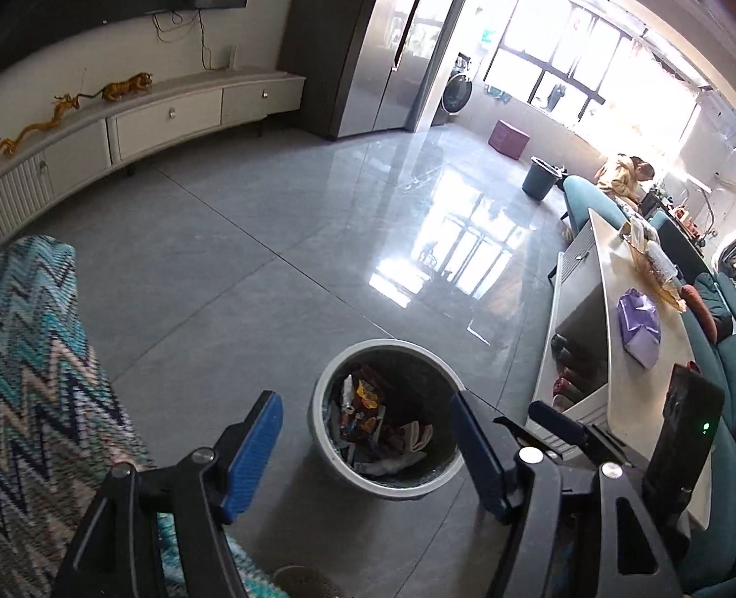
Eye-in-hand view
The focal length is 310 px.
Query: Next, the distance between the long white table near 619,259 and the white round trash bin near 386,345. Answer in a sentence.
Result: The vector from the long white table near 619,259 to the white round trash bin near 386,345 has a length of 89 cm.
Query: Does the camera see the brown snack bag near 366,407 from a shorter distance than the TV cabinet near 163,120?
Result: Yep
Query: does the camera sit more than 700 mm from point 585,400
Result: Nope
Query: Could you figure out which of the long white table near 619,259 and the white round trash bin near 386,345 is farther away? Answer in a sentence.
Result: Of the long white table near 619,259 and the white round trash bin near 386,345, the more remote from the camera is the long white table.
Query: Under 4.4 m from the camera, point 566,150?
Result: Yep
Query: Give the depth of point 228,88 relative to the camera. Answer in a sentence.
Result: Along the camera's viewing axis, point 228,88 is 114 cm out.
